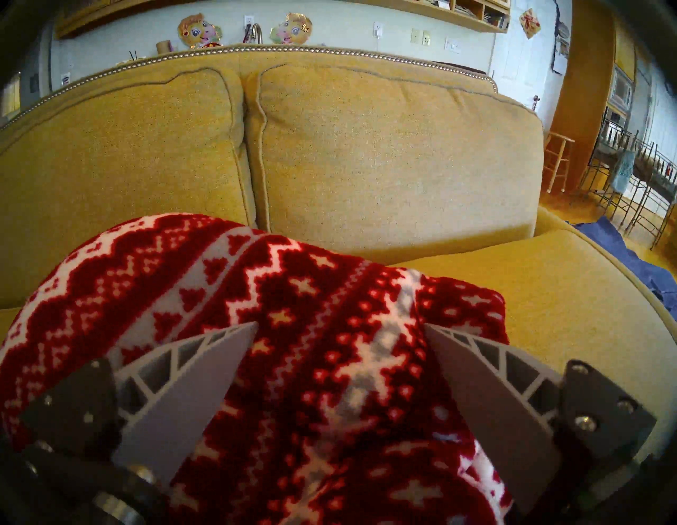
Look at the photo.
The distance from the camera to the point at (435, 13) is 146.2 centimeters.
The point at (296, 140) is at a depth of 35.8 centimeters.
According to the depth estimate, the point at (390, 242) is 40.5 centimeters from the camera.
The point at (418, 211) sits 40.4 centimeters from the camera.
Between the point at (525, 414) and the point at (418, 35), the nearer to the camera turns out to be the point at (525, 414).
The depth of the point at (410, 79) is 40.5 centimeters.
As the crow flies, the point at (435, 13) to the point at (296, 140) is 205.6 centimeters.
